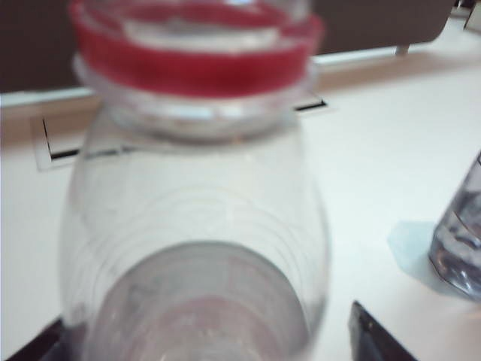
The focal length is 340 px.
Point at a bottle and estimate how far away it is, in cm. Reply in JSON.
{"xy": [194, 241], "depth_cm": 29.4}
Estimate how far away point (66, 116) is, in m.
0.434
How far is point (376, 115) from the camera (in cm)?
50.5
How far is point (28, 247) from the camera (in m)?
0.275
